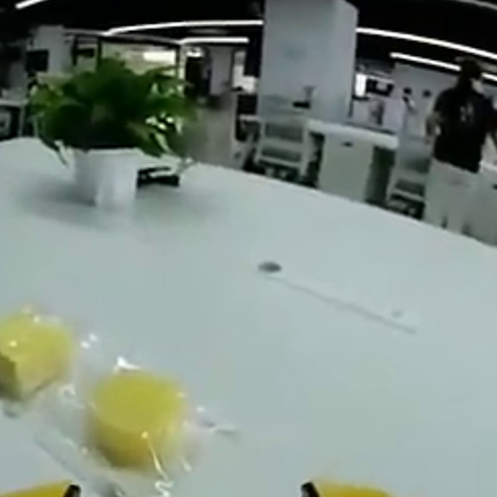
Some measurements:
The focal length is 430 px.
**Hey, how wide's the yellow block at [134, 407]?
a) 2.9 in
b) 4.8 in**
a

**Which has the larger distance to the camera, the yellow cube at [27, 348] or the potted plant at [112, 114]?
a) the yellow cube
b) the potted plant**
b

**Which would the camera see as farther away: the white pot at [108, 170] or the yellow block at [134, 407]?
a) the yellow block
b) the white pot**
b

